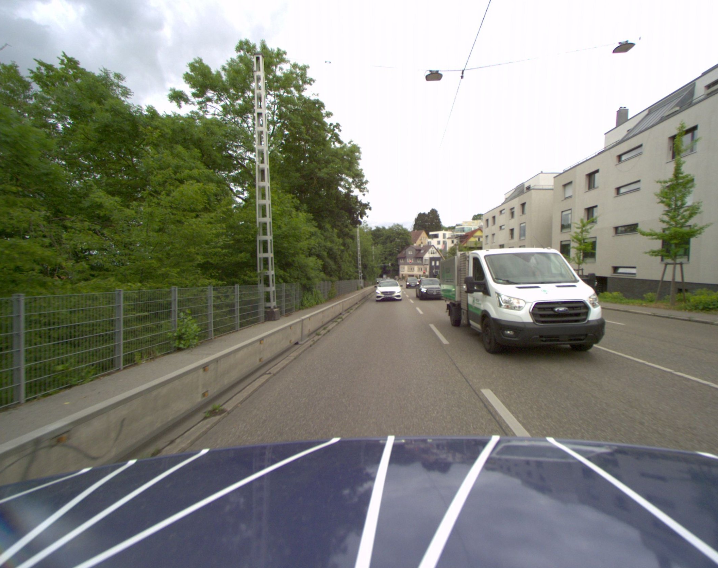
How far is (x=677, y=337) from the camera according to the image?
24.3 ft

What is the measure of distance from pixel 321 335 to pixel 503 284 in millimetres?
5171

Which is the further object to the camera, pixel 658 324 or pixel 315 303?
pixel 315 303

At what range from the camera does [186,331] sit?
6.60 metres

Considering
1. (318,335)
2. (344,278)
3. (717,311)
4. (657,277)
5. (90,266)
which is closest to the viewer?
(90,266)

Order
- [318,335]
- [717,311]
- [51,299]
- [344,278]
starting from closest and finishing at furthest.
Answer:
[51,299] < [318,335] < [717,311] < [344,278]

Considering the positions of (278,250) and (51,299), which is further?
(278,250)

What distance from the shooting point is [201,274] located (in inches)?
454

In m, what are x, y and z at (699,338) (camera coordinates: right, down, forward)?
(8.96, 1.44, 7.23)

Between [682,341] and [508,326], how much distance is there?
5.16 meters

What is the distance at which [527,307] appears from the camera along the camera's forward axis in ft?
19.6

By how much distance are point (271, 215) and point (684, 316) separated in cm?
1605

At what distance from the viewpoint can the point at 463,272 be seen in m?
8.11

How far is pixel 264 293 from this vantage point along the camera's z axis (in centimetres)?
1092

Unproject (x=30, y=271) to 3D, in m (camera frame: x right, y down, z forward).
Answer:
(-4.03, -0.15, 4.32)

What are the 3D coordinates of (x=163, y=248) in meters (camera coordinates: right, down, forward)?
(-4.31, -0.80, 7.45)

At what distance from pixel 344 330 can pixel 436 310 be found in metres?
6.29

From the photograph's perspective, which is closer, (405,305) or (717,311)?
(717,311)

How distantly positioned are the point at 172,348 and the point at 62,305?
5.79 feet

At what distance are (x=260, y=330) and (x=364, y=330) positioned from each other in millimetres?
3196

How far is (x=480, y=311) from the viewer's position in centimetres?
644

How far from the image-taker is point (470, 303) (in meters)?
7.11

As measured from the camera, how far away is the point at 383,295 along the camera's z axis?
67.0 feet
